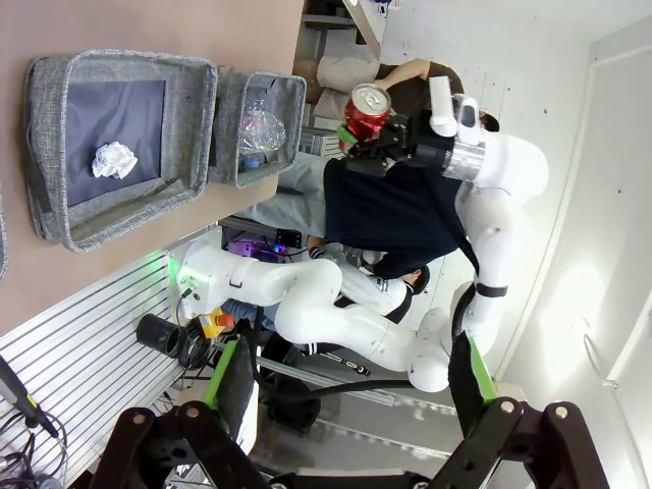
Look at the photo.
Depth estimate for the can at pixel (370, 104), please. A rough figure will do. Approximately 46 centimetres.
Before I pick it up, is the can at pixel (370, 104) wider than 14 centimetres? No
